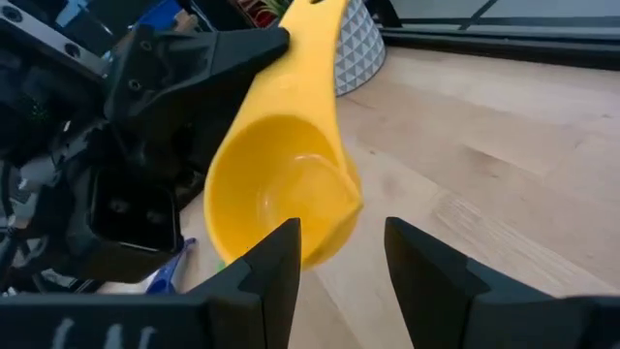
which nearer point <405, 183> or point <16, 35>	point <16, 35>
point <568, 186> to point <405, 183> straight line	12 centimeters
Euclidean point <584, 204>–point <16, 35>	31 centimeters
point <135, 64>/point <465, 117> farther from lens	point <465, 117>
larger camera distance point <568, 186> or point <587, 264>	point <568, 186>
camera range to point <584, 204>	21 centimeters
